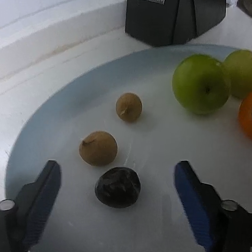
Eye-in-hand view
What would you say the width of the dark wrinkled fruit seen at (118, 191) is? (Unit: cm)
2.8 cm.
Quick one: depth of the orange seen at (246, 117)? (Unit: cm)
14.8 cm.
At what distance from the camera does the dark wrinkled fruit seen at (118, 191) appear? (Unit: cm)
11.9 cm.
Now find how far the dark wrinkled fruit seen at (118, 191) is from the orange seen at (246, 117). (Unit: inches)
4.6 in.
